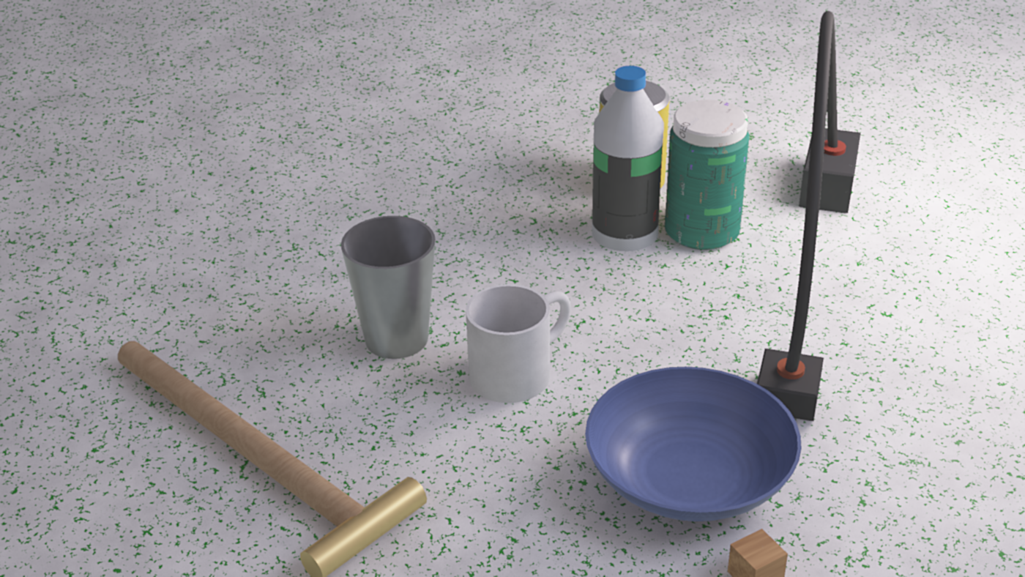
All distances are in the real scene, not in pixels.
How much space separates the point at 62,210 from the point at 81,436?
1.252ft

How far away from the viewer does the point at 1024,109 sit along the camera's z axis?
162.8cm

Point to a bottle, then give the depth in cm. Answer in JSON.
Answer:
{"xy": [627, 166], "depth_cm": 134.7}

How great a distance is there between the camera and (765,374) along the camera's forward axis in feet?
3.928

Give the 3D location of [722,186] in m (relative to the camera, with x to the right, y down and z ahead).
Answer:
(0.208, -0.101, 1.356)

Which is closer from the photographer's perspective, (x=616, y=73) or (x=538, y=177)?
(x=616, y=73)

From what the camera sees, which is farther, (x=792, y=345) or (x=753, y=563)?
(x=792, y=345)

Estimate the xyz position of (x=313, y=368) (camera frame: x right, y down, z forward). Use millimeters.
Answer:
(-183, 74, 1264)

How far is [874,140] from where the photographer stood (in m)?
1.577

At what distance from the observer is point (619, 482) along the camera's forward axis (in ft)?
3.655

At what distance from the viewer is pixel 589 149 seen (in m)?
1.572

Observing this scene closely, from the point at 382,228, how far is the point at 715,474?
379mm

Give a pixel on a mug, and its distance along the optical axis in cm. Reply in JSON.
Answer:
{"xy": [512, 354], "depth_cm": 118.7}

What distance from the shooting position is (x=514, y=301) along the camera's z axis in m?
1.241

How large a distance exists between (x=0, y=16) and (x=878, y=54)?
1.185 meters

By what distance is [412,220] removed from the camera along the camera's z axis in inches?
49.54

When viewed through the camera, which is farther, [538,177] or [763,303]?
[538,177]

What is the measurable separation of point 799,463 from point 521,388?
0.248m

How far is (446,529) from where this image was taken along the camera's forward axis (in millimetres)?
1098
